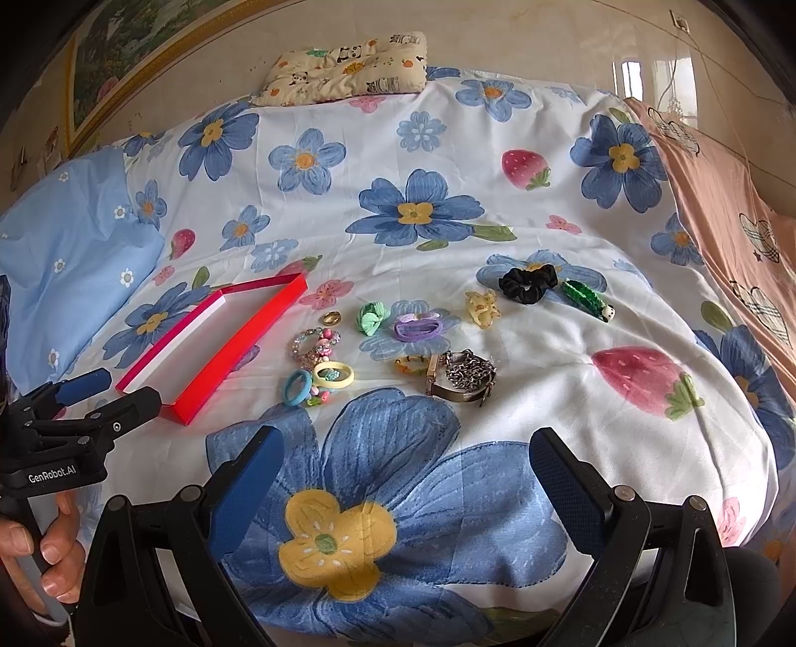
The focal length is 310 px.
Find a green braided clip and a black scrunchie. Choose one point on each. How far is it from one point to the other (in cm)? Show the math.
Green braided clip: pixel (374, 313), depth ≈ 34.4 cm
Black scrunchie: pixel (523, 286), depth ≈ 34.9 cm
Offset in the image plane ≈ 18.2 cm
Depth offset = 34.9 − 34.4 = 0.5 cm
Straight-line distance = √(offset in the image plane² + depth offset²) = √(18.2² + 0.5²) = 18.2 cm
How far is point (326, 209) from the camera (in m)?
0.647
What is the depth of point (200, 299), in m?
0.509
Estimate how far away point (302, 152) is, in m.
0.587
